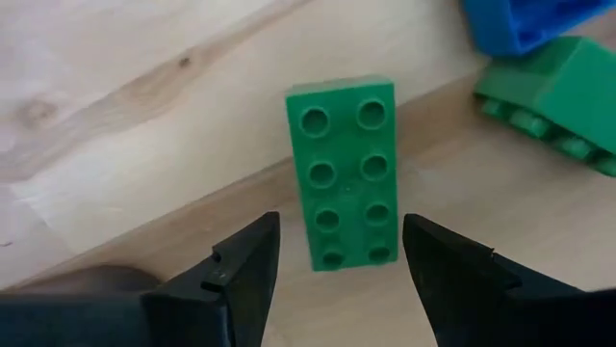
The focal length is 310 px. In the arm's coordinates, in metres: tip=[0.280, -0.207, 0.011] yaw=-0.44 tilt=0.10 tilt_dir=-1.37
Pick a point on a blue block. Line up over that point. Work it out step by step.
Blue block: at (525, 22)
Spot straight below the gripper: (339, 230)
Offset right in the picture ≈ 0.046 m
Offset up in the picture ≈ 0.066 m
Picture right, in the arm's axes = (cos(yaw), sin(yaw)) = (cos(-0.44), sin(-0.44)) = (0.905, -0.426)
Picture up, in the arm's axes = (-sin(yaw), cos(yaw)) = (0.426, 0.905)
Move = offset right × picture right + offset up × picture up = 0.046 × (0.905, -0.426) + 0.066 × (0.426, 0.905) = (0.070, 0.040) m
Goal = tip + move = (0.280, -0.207) + (0.070, 0.040) = (0.350, -0.167) m
Length of the move = √(0.070² + 0.040²) = 0.081 m
Lined up to begin with (within 0.02 m)? 0.081 ≥ 0.02, so no
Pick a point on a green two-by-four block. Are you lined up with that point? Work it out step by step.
Green two-by-four block: at (343, 169)
Spot straight below the gripper: (339, 230)
Offset right in the picture ≈ 0.000 m
Offset up in the picture ≈ 0.024 m
Picture right, in the arm's axes = (cos(yaw), sin(yaw)) = (cos(-0.44), sin(-0.44)) = (0.905, -0.426)
Picture up, in the arm's axes = (-sin(yaw), cos(yaw)) = (0.426, 0.905)
Move = offset right × picture right + offset up × picture up = 0.000 × (0.905, -0.426) + 0.024 × (0.426, 0.905) = (0.010, 0.022) m
Goal = tip + move = (0.280, -0.207) + (0.010, 0.022) = (0.290, -0.185) m
Length of the move = √(0.010² + 0.022²) = 0.024 m
Lined up (within 0.02 m)? 0.024 ≥ 0.02, so no
